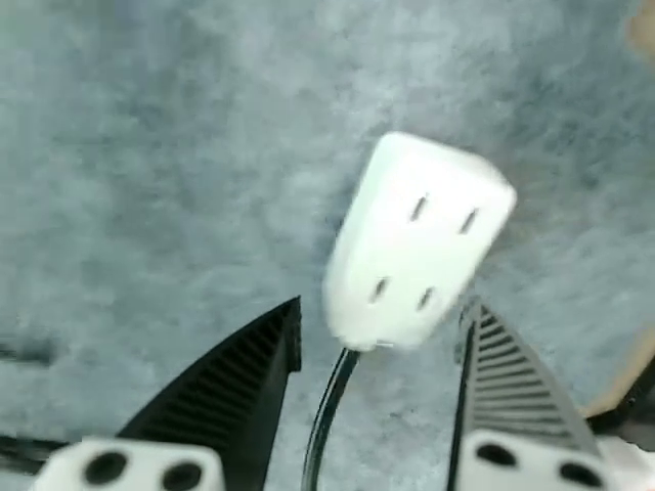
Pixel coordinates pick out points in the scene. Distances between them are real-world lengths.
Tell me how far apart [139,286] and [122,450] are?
0.060 metres

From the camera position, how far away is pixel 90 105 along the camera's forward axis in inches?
3.85

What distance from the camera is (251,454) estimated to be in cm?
8.8

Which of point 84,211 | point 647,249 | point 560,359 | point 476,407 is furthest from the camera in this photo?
point 560,359

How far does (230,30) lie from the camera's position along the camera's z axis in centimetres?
9.2

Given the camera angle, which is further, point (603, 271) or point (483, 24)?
point (603, 271)

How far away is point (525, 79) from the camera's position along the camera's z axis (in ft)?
0.334

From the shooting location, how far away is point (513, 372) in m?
0.095

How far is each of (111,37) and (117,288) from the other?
65 millimetres

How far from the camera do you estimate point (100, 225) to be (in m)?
0.114

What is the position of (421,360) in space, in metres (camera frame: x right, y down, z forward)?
(0.031, 0.038, 0.153)

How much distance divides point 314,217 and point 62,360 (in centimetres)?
8.9

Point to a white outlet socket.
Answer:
(415, 240)

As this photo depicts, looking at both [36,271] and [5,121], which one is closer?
[5,121]

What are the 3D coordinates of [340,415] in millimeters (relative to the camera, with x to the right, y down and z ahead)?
(5, 61, 167)

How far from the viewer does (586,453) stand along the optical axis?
0.075 metres

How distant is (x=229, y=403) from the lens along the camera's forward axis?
0.091 meters

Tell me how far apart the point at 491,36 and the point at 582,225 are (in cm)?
6.0
